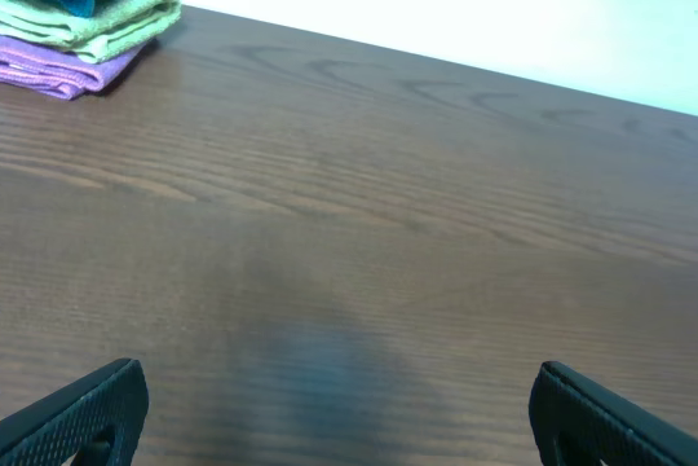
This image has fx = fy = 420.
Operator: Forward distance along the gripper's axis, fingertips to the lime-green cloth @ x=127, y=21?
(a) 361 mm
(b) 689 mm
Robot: a
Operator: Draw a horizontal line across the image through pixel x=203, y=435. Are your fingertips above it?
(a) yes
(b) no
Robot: a
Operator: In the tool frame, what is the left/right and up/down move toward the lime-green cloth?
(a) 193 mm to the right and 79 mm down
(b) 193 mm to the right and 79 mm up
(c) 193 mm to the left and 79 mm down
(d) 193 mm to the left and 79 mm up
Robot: d
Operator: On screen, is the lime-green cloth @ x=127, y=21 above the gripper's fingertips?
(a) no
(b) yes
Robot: b
